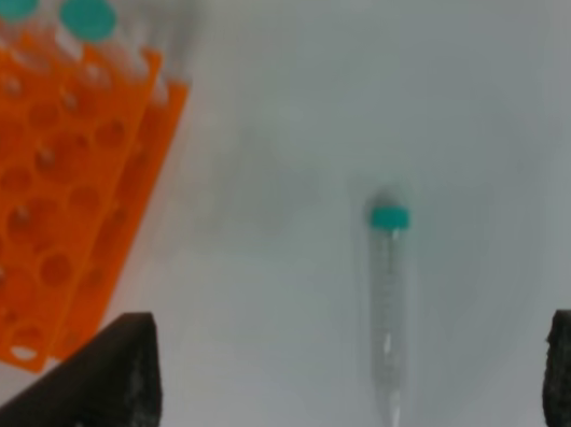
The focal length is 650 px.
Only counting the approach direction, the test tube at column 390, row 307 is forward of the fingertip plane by 19.6 cm.
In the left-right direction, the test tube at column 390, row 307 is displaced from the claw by 3.4 cm right.
